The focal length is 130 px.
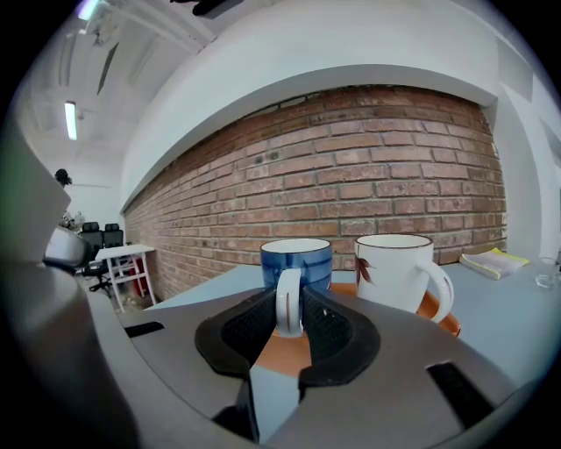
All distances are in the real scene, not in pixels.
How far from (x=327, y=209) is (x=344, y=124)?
1.015 feet

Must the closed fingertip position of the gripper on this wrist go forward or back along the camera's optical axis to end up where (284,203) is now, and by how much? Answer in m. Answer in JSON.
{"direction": "forward", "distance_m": 0.368}

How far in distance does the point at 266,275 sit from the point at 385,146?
509 millimetres

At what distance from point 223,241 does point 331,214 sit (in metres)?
0.49

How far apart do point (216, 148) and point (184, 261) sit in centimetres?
75.6

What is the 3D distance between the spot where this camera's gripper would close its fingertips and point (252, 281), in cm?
32.7

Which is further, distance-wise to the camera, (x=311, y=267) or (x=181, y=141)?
(x=181, y=141)

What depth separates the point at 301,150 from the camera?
442 millimetres

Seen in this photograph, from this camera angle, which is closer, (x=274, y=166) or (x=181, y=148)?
(x=274, y=166)

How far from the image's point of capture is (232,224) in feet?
1.89

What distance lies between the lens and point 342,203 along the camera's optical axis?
15.73 inches

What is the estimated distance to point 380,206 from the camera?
0.35 m

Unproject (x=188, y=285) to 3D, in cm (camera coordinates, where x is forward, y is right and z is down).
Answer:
(77.2, -67.3, 44.4)

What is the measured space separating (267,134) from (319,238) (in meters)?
0.46

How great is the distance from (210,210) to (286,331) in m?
0.67

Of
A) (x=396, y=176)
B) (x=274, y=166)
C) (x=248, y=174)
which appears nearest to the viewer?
(x=396, y=176)

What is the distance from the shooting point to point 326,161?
411 millimetres

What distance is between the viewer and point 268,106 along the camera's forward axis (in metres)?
0.48

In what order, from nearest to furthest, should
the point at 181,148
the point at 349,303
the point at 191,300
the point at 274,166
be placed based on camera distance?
the point at 349,303 → the point at 191,300 → the point at 274,166 → the point at 181,148

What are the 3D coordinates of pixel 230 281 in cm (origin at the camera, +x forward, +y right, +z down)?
(39.3, -17.4, 18.9)

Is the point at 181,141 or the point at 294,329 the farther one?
the point at 181,141

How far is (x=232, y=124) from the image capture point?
1.829ft

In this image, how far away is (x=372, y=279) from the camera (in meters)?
0.09

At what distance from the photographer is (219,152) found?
1.956 feet

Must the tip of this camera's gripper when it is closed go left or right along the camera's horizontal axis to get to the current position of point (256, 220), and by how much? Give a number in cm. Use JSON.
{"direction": "left", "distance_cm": 10.2}

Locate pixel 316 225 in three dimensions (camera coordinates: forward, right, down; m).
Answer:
(0.433, 0.111, 0.009)

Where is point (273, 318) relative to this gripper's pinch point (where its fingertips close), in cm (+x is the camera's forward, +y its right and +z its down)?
(-1.3, -0.2, 2.4)
